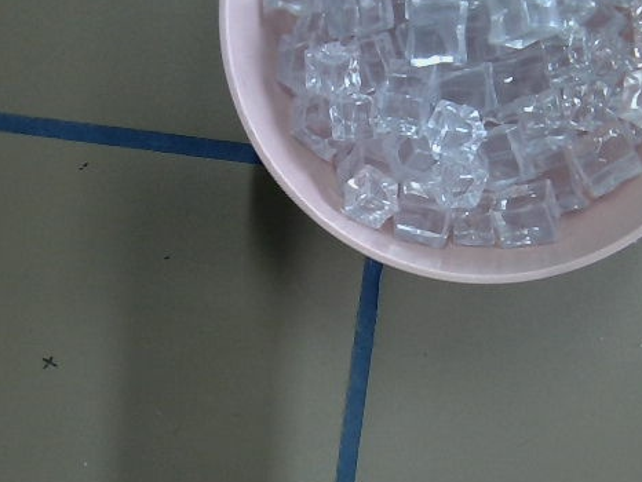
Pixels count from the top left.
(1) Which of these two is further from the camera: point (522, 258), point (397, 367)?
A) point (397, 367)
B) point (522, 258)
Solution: A
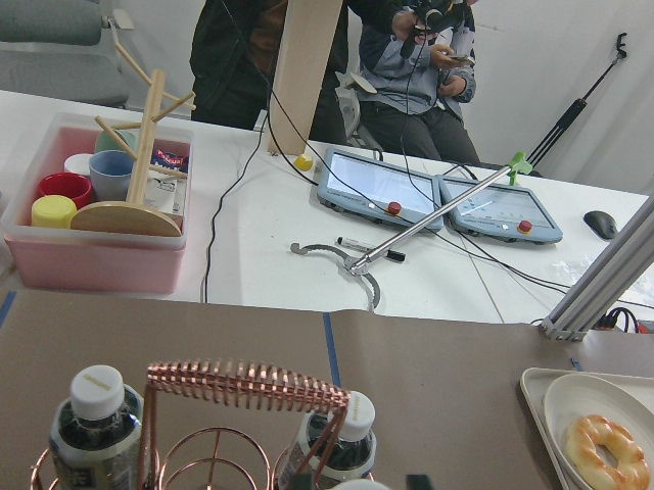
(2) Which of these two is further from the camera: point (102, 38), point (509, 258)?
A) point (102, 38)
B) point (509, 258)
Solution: A
